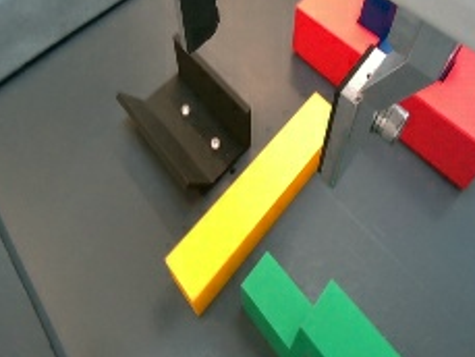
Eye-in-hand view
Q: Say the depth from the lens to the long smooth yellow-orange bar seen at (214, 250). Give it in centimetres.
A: 27 centimetres.
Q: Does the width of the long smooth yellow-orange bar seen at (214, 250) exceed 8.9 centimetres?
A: Nope.
